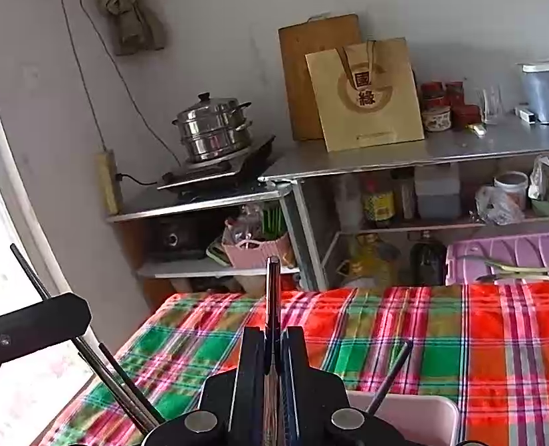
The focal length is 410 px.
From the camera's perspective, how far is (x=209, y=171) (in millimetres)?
1303

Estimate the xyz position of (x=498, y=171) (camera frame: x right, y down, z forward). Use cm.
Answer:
(82.3, -19.6, 133.9)

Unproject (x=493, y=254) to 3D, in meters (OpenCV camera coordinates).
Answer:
(0.717, 0.099, 1.200)

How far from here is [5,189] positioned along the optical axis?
1160mm

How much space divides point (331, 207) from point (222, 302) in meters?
0.902

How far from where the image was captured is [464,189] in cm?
136.5

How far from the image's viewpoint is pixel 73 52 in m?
1.304

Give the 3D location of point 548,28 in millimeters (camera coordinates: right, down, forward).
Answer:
(962, -693, 1080)

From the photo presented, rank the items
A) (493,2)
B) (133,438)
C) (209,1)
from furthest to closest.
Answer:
(209,1) → (493,2) → (133,438)

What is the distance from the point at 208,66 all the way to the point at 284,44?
0.348m

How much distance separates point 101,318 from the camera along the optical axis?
1416 mm

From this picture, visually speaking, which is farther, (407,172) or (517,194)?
(407,172)

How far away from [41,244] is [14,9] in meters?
0.847

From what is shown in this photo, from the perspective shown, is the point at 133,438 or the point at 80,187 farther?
the point at 80,187

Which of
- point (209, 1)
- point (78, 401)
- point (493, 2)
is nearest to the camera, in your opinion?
point (78, 401)

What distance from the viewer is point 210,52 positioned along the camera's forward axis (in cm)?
157.1

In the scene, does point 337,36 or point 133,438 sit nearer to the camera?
point 133,438

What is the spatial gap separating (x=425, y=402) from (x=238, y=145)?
1.263m

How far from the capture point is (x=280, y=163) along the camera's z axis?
1.292m

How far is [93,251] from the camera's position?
55.08 inches

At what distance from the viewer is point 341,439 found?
7.3cm

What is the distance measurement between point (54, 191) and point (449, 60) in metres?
1.451

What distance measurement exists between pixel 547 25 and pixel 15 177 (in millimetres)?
1896
